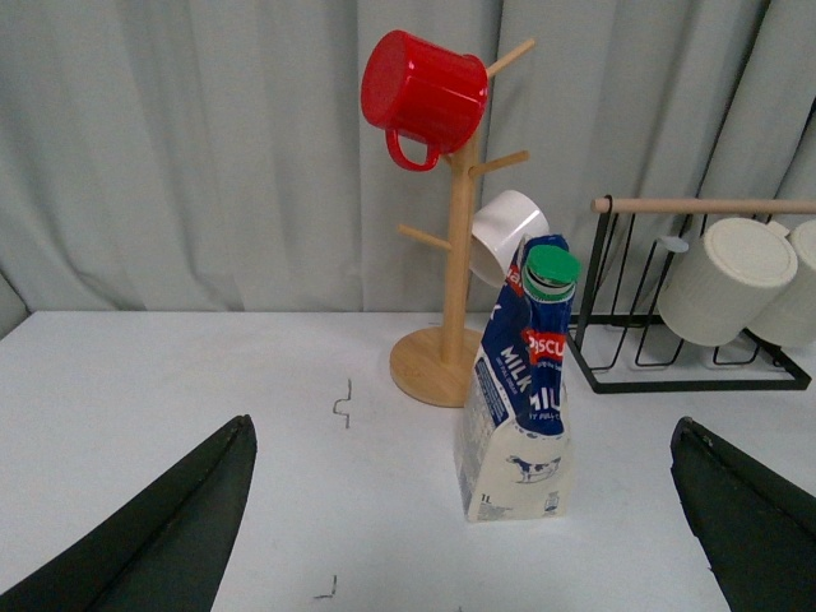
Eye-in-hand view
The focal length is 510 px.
Input: in camera coordinates (x right, y down, z forward), what is the position of the red mug? use cm.
Output: 1.1, -15.1, 34.6
Input: Compute the offset of the cup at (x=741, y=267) from the fingertips (where they meet when closed) in the camera frame, x right, y down, z forward, in cm.
Output: 26.2, -5.9, 30.9
Input: If the gripper's fingertips are the origin and the axes are the camera's (x right, y down, z forward), what are the wooden mug tree's coordinates in cm?
Output: 1.5, 2.6, 42.5
